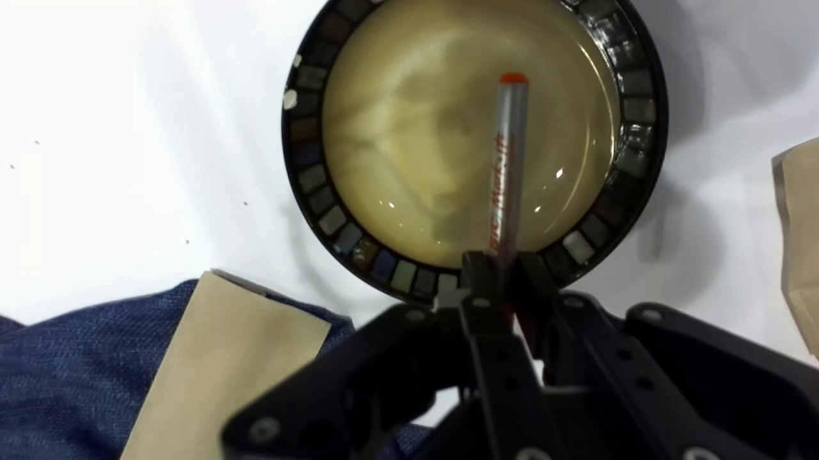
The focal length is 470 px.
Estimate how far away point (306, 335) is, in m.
0.339
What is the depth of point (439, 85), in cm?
27.8
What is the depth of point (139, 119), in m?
0.307
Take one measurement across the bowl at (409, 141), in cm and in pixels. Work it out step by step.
True size ≈ 19.8 cm
Edges: (283, 152), (664, 152)
Apparent size = 664 − 283 = 381 px
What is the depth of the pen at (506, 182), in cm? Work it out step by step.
True size ≈ 6.7 cm
Edges: (500, 269), (515, 72)
Apparent size = √((515 − 500)² + (269 − 72)²) = 198 px
Distance = focal length × true size / apparent size = 470 × 6.7 / 198 = 15.9 cm
